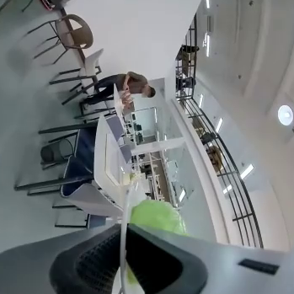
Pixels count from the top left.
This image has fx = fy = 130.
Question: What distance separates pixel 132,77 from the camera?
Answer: That's 217.7 cm.

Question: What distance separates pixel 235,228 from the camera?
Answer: That's 239.0 cm.

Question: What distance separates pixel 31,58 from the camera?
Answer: That's 99.6 cm.

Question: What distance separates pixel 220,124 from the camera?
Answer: That's 643.3 cm.

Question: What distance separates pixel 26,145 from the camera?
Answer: That's 84.8 cm.

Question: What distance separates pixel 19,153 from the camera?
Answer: That's 75.6 cm.

